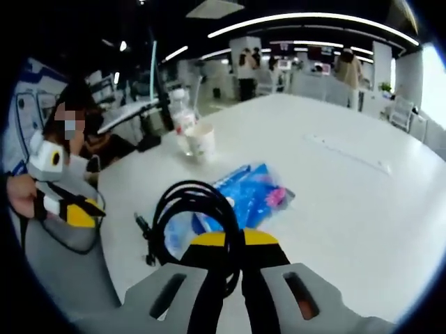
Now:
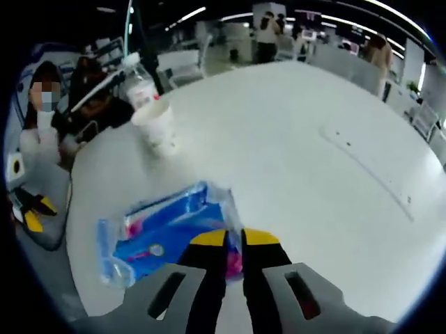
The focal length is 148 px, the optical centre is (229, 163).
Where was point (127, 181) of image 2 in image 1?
[176, 182]
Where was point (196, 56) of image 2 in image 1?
[188, 95]
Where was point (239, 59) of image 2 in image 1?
[222, 97]
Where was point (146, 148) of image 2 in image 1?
[187, 159]
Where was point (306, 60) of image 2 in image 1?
[284, 89]
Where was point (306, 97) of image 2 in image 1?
[289, 119]
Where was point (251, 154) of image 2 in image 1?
[264, 154]
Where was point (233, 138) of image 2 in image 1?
[250, 148]
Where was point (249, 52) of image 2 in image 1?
[231, 89]
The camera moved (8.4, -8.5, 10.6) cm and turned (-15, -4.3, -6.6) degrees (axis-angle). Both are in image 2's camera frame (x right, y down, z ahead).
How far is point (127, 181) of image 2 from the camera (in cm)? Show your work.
Same point in image 1: (176, 182)
Lens distortion: too large to triangulate
Depth by eye: about 21.1 cm
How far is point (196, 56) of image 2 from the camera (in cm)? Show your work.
Same point in image 1: (188, 95)
Lens distortion: too large to triangulate
Depth by eye: about 136.9 cm
